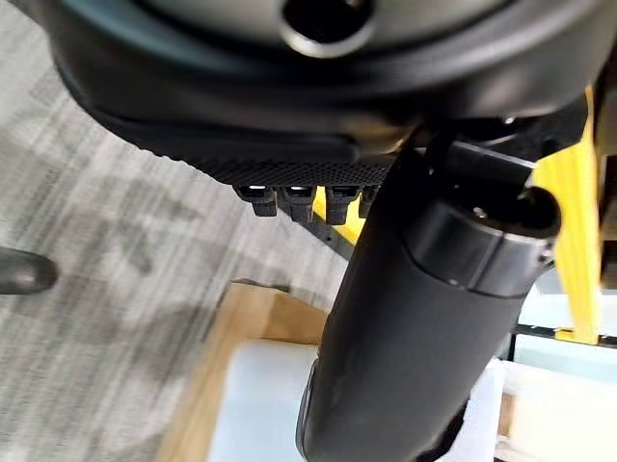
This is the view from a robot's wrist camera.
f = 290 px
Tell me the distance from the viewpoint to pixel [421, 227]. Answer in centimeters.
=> About 5.9 centimeters.
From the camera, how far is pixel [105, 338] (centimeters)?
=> About 48.7 centimeters.
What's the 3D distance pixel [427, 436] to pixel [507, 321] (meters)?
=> About 0.043 meters.
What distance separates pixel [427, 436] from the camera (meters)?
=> About 0.084 meters.
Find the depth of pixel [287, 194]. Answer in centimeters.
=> About 15.5 centimeters.
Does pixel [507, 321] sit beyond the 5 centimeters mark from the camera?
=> Yes.
